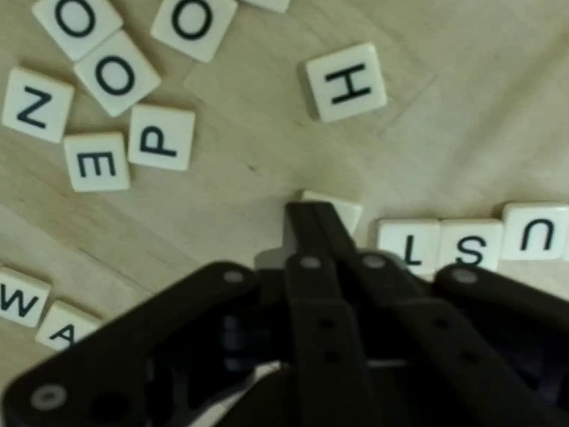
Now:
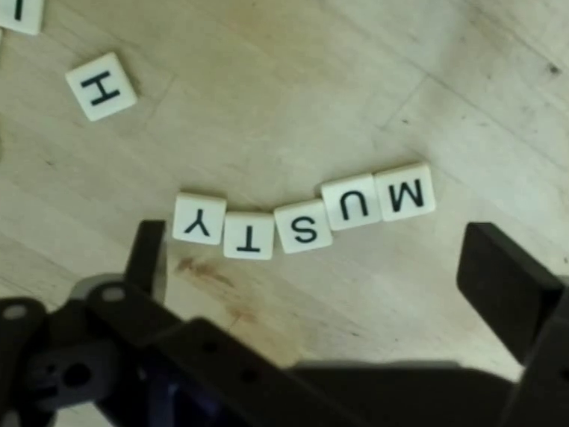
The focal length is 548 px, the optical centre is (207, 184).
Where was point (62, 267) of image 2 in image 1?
hidden
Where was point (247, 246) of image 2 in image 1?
hidden
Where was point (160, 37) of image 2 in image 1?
[432, 28]
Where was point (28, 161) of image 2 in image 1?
[226, 164]
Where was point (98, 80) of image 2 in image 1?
[347, 74]
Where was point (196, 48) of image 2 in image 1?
[473, 45]
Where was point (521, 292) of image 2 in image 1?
on the gripper
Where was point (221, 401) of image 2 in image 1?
on the gripper
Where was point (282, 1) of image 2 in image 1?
out of view
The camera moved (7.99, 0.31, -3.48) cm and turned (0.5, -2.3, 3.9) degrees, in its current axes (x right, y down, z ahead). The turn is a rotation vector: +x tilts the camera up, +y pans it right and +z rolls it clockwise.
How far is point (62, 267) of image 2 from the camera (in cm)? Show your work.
Same point in image 1: hidden, so can't triangulate
Depth ≈ 22.5 cm
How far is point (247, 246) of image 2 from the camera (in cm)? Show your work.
Same point in image 1: hidden, so can't triangulate
Depth ≈ 21.0 cm
